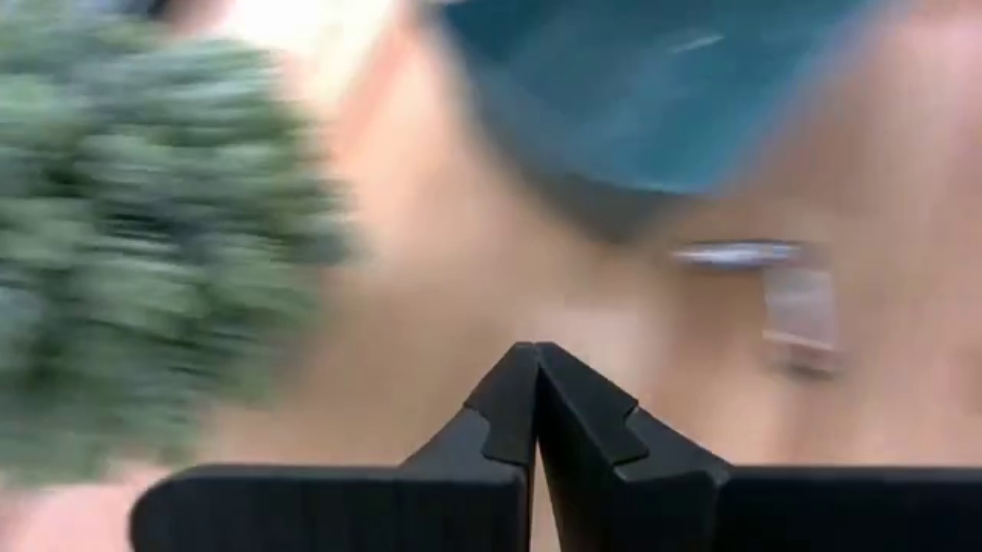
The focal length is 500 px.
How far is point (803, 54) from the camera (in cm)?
26.8
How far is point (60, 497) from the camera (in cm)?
21.7
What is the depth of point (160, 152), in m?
0.13
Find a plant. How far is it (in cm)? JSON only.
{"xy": [169, 212], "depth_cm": 12.8}
